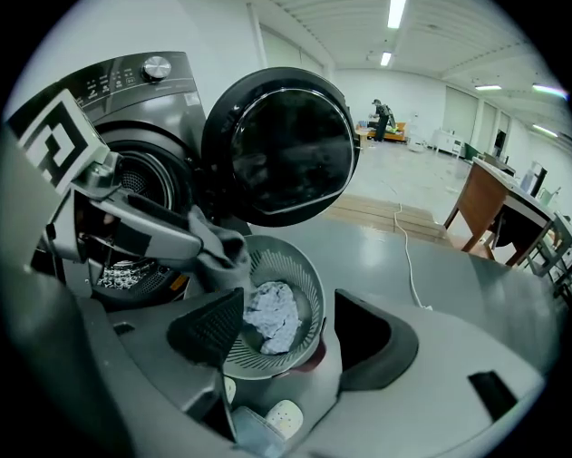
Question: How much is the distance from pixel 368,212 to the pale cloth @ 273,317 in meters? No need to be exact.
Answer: Around 0.99 m

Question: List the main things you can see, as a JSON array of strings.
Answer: ["washing machine", "laundry basket", "grey cloth", "pale cloth in the basket", "robot grippers", "black and white square marker", "wooden desk", "chair", "white cable", "person in the background", "white shoes", "ceiling lights"]

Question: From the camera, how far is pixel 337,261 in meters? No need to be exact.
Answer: Around 0.60 m

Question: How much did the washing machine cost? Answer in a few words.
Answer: Can't tell from the photo.

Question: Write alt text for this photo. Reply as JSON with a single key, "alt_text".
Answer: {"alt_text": "Fisheye view from a robot's wrist of a gripper holding a grey cloth over a laundry basket, beside a front-loading washing machine with its door open, in a large white room."}

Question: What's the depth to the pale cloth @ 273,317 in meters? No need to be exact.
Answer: Around 0.43 m

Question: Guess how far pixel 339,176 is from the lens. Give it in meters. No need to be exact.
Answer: Around 0.39 m

